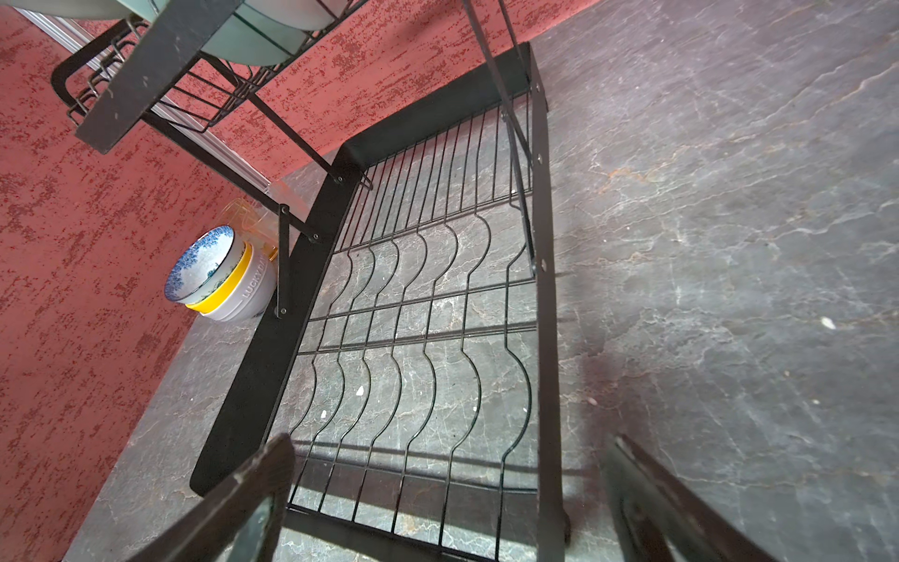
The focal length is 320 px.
[request] What's the sideways direction that gets the gripper clear of the dish rack seen at (x=410, y=309)?
[reply] Right
[request] In the camera view, which horizontal direction from the yellow bowl seen at (x=210, y=303) is the gripper in?
[reply] Right
[request] gripper goes 300 millimeters forward, fingertips past the dish rack seen at (x=410, y=309)?
[reply] Yes
